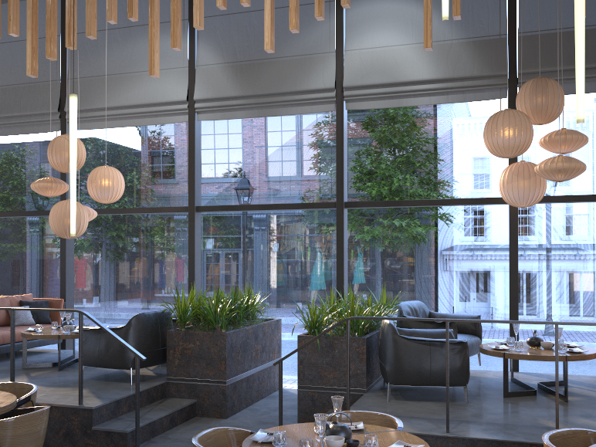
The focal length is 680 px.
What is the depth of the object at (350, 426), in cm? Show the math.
Opposite edges: (326, 425), (363, 424)
Real size ≈ 23.9 cm
Size in pixels = √((363 − 326)² + (425 − 424)²) = 37 px
Distance = focal length × real size / size in pixels = 680 × 23.9 / 37 = 439.2 cm
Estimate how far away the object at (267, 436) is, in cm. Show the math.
Opposite edges: (250, 436), (286, 438)
Real size ≈ 21.7 cm
Size in pixels = √((286 − 250)² + (438 − 436)²) = 36 px
Distance = focal length × real size / size in pixels = 680 × 21.7 / 36 = 409.9 cm
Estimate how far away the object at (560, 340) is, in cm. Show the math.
Opposite edges: (560, 326), (560, 352)
Real size ≈ 24.2 cm
Size in pixels = 352 − 326 = 26 px
Distance = focal length × real size / size in pixels = 680 × 24.2 / 26 = 632.9 cm
